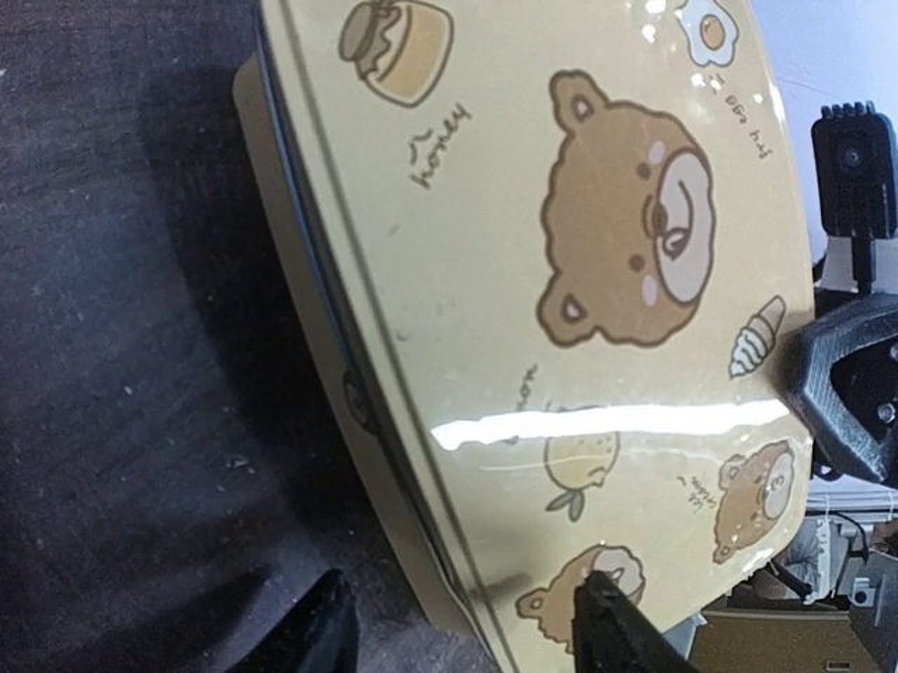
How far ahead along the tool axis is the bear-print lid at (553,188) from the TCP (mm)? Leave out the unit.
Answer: 19
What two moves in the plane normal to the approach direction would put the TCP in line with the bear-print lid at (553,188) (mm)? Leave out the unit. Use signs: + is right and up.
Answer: [15, 80]
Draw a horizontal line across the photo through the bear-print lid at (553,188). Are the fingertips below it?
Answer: yes
